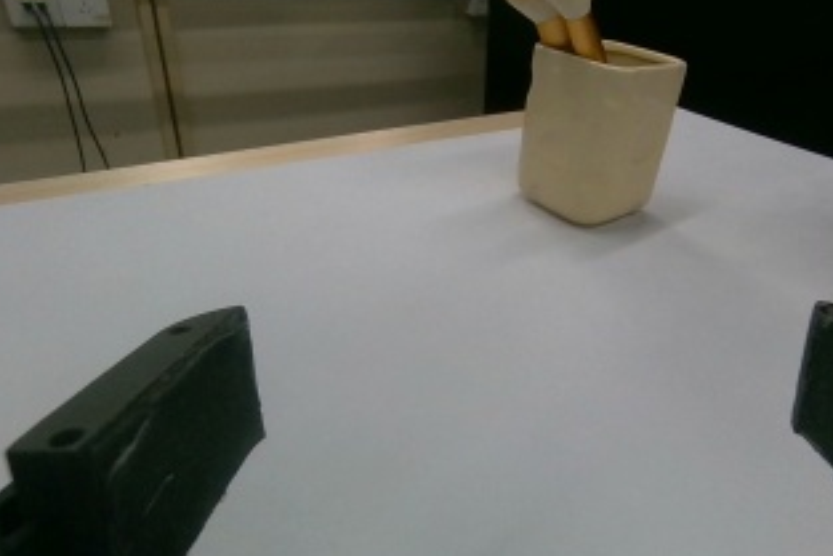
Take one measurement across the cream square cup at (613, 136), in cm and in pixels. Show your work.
Real size ≈ 9.8 cm
Edge pixels: (524, 114), (664, 149)
Size in pixels = √((664 - 524)² + (149 - 114)²) = 144 px
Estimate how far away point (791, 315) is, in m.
0.33
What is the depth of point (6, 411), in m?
0.22
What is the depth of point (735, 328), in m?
0.32
